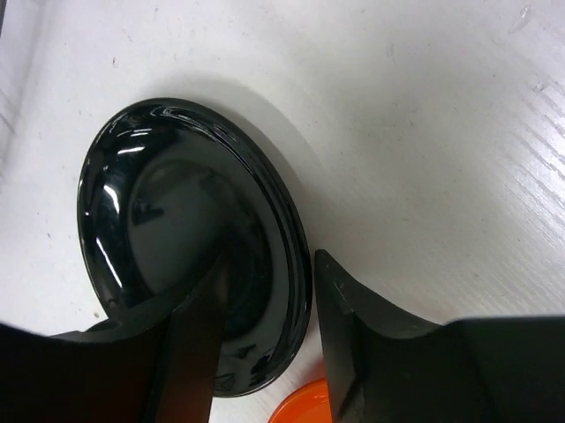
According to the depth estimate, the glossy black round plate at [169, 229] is 6.9 in from the camera.
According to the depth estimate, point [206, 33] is 6.0 in from the camera.
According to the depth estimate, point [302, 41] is 5.2 in from the camera.
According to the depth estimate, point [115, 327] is 2.9 in from the camera.
